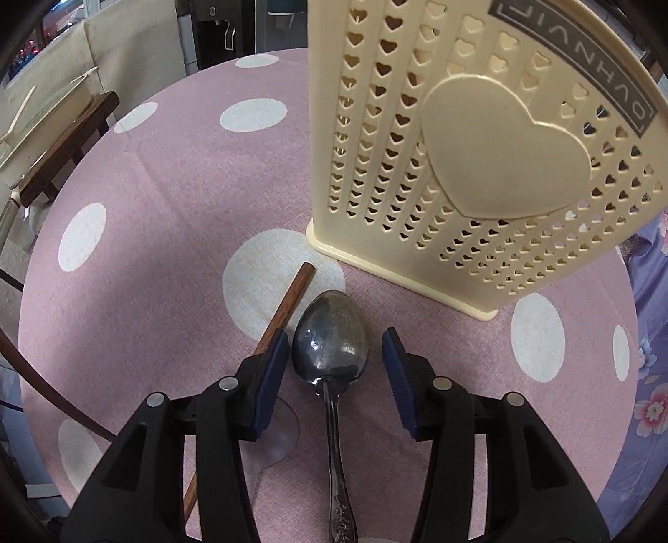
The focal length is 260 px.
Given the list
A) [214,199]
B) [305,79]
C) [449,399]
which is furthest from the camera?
[305,79]

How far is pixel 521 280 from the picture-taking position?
3.98 inches

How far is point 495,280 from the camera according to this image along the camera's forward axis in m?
0.111

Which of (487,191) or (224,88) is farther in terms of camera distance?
(224,88)

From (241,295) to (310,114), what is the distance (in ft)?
0.327

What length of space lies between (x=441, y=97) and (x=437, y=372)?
130 millimetres

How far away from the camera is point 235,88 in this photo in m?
0.243

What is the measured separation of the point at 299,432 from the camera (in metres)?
0.108

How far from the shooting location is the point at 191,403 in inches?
2.57

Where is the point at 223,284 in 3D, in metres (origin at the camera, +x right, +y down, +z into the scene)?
(-0.063, 0.008, 0.138)

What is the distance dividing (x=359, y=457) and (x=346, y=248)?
0.376 feet

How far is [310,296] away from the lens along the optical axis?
0.457 ft

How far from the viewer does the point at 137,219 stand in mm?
151

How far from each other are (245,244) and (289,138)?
0.111 metres

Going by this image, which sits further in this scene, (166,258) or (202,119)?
(202,119)

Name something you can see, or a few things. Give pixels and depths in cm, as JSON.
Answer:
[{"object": "metal spoon", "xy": [331, 346], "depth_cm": 10.6}, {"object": "pink dotted tablecloth", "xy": [166, 217], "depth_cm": 15.3}]

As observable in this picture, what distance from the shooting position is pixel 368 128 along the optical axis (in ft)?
0.241

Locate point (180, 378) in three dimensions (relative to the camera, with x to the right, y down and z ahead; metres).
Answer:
(-0.083, 0.058, 0.112)
